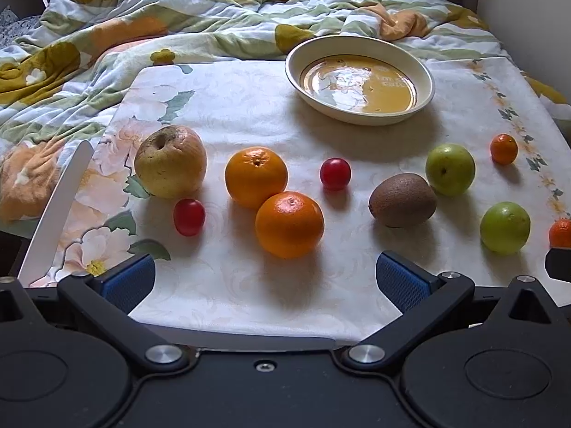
What does the yellowish apple measure across? Give it in millimetres. Digits only. Answer: 69
How far away from the viewer does the kiwi sit? Give it in millimetres. Digits only. Answer: 285
Could you check which is nearer to the camera, the yellowish apple or the cream plate? Answer: yellowish apple
Is the flower-patterned tabletop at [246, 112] nearer the camera than the rumpled flowered quilt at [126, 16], or is it the reverse? Answer: flower-patterned tabletop
